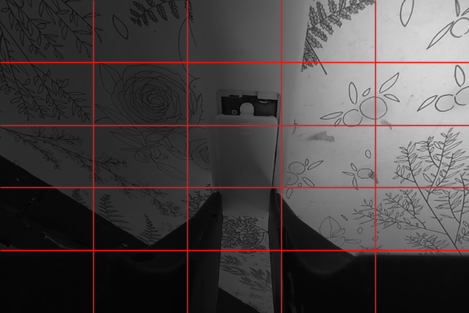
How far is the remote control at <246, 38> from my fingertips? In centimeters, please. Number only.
7.9
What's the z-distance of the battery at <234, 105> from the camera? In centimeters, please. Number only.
11.4
